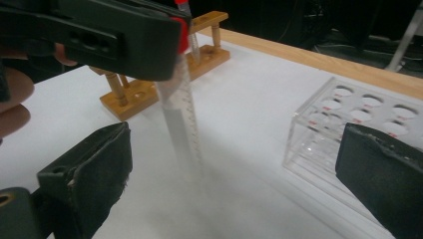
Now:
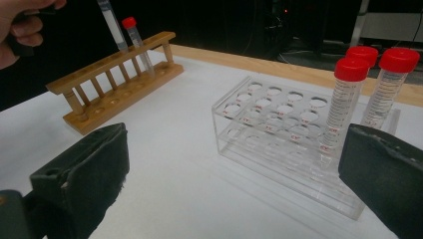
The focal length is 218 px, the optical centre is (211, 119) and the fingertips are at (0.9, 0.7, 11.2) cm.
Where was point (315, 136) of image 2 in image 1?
out of view
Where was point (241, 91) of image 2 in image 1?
[326, 95]
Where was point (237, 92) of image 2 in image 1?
[321, 96]
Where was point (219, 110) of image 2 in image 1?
[303, 118]
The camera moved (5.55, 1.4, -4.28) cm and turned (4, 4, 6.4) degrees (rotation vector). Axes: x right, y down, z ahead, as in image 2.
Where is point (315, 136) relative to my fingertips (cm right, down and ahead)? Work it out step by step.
In image 1: out of view, so can't triangulate
Depth by eye: about 18.5 cm
Right of the camera: about 9.0 cm
Down from the camera: about 1.5 cm
Offset = (right, down, depth) - fingertips = (9.0, 1.5, 18.5) - (0.9, 0.7, 11.2) = (8.1, 0.8, 7.3) cm
Between the fingers? no
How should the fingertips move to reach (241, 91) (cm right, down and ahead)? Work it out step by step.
In image 1: (326, 95)
Lens distortion: small
Corrected for the turn = (326, 95) rotated by (-4, -4, -6.4) degrees = (304, 100)
Parallax in x = 304 - 241 = 63 px
Pixels from centre = 304 - 211 = 93 px
Depth = (focal length * move right - pixels from centre * move ahead) / parallax = (218 * 5.55 - 93 * (-4.28)) / 63 = (1209.9 - (-398.04)) / 63 = 1607.94 / 63 = 25.5 cm
Right of the camera = (x - centre x) * depth / focal length = (241 - 211) * 25.5 / 218 = 3.5 cm
Down from the camera = (y - centre y) * depth / focal length = (91 - 119) * 25.5 / 218 = -3.3 cm
Offset = (right, down, depth) - fingertips = (3.5, -3.3, 25.5) - (0.9, 0.7, 11.2) = (2.6, -4.0, 14.3) cm
Between the fingers? no
